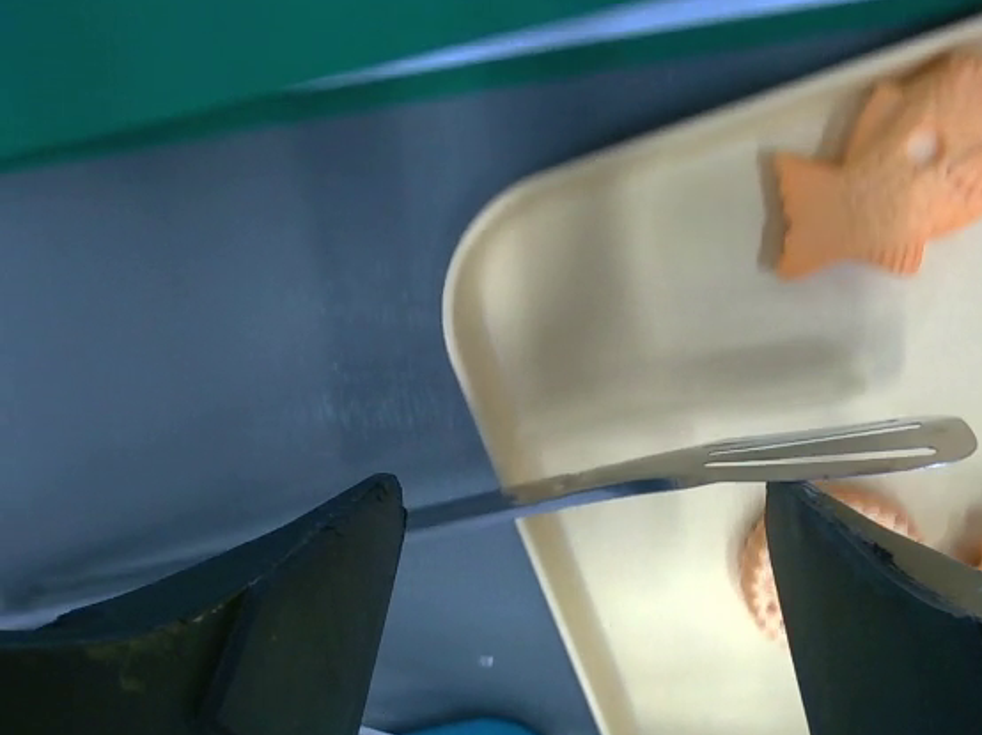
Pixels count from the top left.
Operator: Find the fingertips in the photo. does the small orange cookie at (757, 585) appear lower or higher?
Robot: lower
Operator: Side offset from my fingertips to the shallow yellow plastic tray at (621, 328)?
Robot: 0.010 m right
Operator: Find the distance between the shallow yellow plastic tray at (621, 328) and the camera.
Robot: about 0.174 m
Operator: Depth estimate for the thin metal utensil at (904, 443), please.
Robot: about 0.174 m
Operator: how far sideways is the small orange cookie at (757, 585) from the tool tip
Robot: 0.047 m right
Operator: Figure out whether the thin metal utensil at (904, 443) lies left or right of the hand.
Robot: right
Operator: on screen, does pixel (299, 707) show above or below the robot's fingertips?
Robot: below
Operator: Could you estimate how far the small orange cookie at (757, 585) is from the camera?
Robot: about 0.184 m
